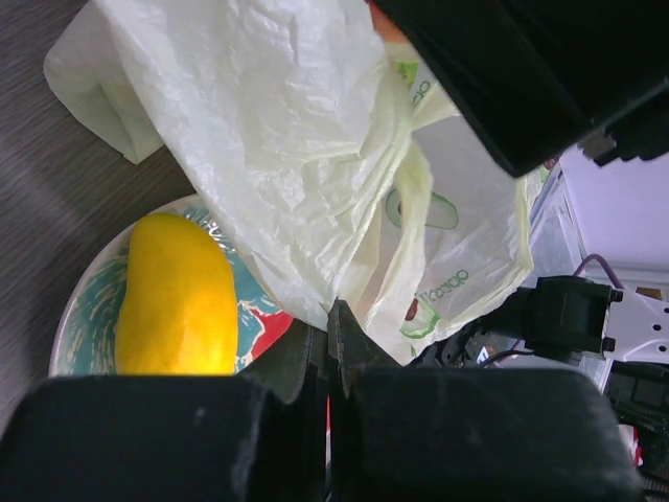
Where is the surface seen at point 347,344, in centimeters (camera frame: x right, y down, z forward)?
(0.3, 2.1, 9.6)

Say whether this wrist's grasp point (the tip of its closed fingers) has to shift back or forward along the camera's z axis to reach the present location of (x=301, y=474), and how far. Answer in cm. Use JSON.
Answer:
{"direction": "back", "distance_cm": 8.5}

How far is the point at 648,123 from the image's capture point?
4.30 inches

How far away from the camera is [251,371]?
0.08 meters

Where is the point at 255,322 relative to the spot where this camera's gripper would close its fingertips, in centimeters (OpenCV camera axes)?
(-5.4, 3.1, 14.5)

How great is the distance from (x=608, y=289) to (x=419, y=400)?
0.44 m

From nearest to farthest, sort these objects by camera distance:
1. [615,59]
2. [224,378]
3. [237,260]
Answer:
[224,378]
[615,59]
[237,260]

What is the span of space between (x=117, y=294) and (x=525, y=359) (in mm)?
457

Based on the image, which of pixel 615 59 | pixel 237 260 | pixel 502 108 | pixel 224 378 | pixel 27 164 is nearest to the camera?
pixel 224 378

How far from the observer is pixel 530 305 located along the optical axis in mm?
440

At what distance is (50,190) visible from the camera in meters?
0.22

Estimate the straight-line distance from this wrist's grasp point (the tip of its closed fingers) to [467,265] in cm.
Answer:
12.5

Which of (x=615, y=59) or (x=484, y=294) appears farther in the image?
(x=484, y=294)

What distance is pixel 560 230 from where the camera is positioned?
26.44 inches

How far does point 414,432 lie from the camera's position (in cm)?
3.1

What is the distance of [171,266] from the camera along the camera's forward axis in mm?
198

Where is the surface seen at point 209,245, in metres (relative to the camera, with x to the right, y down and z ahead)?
(-0.070, -0.004, 0.227)

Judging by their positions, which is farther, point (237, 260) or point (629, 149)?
point (237, 260)

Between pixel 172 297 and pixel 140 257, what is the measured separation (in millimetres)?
27

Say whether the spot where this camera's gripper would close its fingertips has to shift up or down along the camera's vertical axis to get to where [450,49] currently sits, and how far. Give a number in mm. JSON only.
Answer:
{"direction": "up", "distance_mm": 74}

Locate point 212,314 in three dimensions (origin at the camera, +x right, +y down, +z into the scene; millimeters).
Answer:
(-64, 32, 213)

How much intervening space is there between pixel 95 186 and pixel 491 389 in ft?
0.83

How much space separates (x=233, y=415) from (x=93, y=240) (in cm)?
23.9

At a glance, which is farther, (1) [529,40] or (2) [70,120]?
(2) [70,120]

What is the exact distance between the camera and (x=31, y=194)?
212mm

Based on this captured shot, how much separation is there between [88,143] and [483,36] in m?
0.21

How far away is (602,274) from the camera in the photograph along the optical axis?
0.73 m
